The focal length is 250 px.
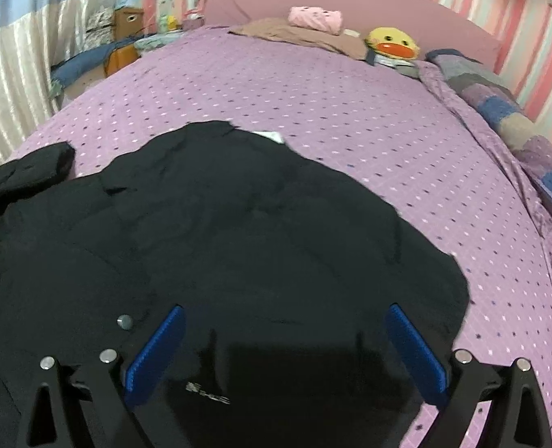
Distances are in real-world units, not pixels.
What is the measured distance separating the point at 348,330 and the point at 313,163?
0.166 meters

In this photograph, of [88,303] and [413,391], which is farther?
[88,303]

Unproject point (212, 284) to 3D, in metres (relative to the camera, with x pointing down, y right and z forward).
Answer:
(0.046, -0.049, 0.184)

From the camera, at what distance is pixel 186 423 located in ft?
0.425

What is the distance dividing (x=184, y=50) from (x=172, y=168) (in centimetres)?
87.4

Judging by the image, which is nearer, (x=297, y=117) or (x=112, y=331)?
(x=112, y=331)

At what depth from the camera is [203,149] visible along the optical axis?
0.862ft

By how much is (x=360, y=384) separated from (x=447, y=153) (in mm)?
580

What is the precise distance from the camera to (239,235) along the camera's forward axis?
0.674 feet

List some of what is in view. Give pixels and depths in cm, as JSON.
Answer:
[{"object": "black jacket", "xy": [219, 241], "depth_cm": 20.3}, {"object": "purple dotted bedsheet", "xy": [366, 127], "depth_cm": 48.5}]

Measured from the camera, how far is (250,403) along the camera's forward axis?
0.141 metres

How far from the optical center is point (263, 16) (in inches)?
45.08

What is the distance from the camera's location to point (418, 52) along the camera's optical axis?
1008 millimetres

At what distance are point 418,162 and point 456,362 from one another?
1.557 feet

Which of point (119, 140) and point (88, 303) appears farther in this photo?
point (119, 140)

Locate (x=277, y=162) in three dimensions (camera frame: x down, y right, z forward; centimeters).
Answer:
(-6.2, 0.1, 24.8)

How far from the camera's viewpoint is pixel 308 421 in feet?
0.432

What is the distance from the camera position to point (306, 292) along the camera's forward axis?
18.3 centimetres
